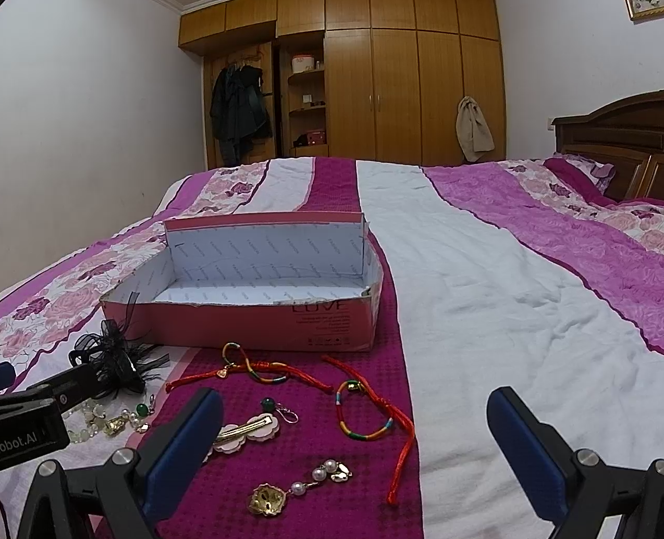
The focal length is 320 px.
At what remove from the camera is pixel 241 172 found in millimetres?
1316

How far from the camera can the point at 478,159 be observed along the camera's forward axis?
2.446 m

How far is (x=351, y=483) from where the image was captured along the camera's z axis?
138 millimetres

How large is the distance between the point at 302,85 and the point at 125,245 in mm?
2750

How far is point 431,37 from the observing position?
2143mm

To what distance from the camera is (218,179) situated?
1.279m

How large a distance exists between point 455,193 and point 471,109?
1.823m

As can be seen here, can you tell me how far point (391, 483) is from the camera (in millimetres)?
133

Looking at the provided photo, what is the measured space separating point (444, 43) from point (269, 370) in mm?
2989

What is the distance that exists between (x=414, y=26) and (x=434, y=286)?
2.842 metres

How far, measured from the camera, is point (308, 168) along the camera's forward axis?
4.237 feet

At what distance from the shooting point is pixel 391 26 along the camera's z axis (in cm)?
213.9

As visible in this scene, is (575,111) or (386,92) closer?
(575,111)

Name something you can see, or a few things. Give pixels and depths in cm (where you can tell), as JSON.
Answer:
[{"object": "pink hair clip", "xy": [243, 432], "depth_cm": 16.7}, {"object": "gold pearl earring", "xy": [296, 489], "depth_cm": 13.4}, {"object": "wooden wardrobe", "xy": [380, 78], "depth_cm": 232.1}, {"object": "red cord bracelet", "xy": [369, 413]}]

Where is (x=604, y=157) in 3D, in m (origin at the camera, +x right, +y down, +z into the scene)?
(1.296, -0.594, 1.061)

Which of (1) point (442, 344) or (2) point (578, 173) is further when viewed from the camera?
(2) point (578, 173)

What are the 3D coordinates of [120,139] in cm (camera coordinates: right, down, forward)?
(-151.6, -96.1, 178.3)

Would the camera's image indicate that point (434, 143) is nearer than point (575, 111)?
No
